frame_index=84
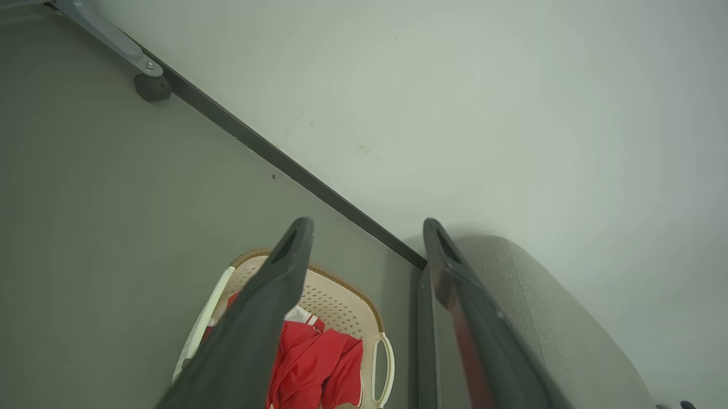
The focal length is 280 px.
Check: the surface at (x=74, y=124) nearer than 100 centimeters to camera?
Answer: yep
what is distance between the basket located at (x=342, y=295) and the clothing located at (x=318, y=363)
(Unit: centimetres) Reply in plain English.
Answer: The distance of the basket located at (x=342, y=295) from the clothing located at (x=318, y=363) is about 12.7 centimeters.
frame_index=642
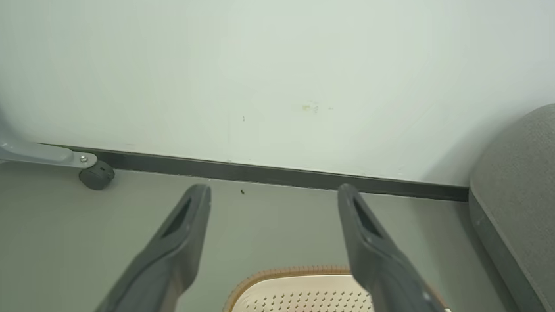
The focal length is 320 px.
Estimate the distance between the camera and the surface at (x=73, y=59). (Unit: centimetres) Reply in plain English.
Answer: The camera is separated from the surface at (x=73, y=59) by 55.5 centimeters.
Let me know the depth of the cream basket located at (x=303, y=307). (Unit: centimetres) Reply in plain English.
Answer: The distance from the camera to the cream basket located at (x=303, y=307) is 45.2 centimeters.
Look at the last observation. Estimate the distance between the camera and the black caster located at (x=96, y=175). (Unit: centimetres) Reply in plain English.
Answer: The estimated depth of the black caster located at (x=96, y=175) from the camera is 62.3 centimeters.
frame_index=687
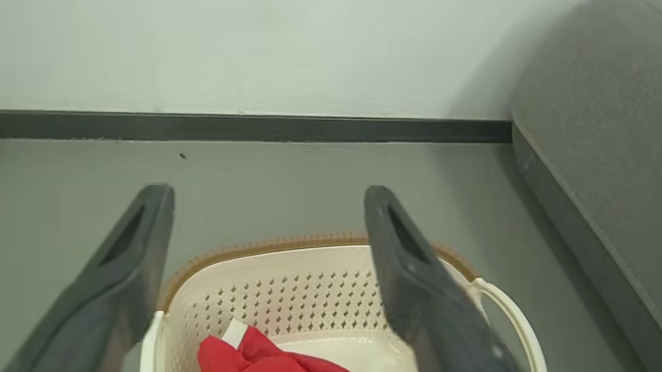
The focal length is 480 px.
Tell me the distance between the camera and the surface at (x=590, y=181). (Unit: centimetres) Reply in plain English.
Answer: The distance from the camera to the surface at (x=590, y=181) is 59.3 centimeters.
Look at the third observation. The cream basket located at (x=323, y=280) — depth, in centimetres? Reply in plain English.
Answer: Seen from the camera, the cream basket located at (x=323, y=280) lies at a depth of 48.2 centimeters.
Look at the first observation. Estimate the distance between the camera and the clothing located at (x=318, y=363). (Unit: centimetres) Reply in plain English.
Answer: Measured from the camera, the clothing located at (x=318, y=363) is 40.2 centimeters away.
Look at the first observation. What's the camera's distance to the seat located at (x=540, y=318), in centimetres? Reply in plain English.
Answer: Looking through the camera, the seat located at (x=540, y=318) is about 54.7 centimeters away.
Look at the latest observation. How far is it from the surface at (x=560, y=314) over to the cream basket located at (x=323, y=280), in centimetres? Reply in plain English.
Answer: A string stretched from the surface at (x=560, y=314) to the cream basket located at (x=323, y=280) would measure 33.8 centimeters.
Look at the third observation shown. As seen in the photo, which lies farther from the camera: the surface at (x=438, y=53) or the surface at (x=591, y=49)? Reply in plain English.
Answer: Of the two, the surface at (x=438, y=53) and the surface at (x=591, y=49), the farther is the surface at (x=438, y=53).
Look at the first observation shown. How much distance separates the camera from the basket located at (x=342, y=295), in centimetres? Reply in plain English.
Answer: The range from the camera to the basket located at (x=342, y=295) is 50.3 centimeters.
